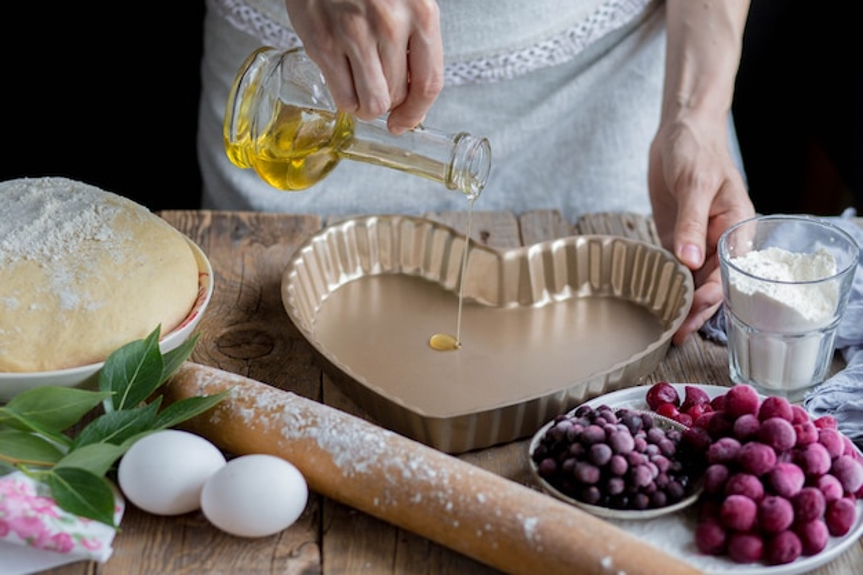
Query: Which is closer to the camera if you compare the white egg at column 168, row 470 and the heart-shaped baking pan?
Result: The white egg.
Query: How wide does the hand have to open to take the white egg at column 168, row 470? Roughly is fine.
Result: 4 cm.
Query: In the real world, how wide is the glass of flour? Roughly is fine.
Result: 7 cm.
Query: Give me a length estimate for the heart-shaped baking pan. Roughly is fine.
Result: 24 cm.
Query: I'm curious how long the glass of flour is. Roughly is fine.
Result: 10 cm.
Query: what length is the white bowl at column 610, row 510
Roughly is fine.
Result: 9 cm.
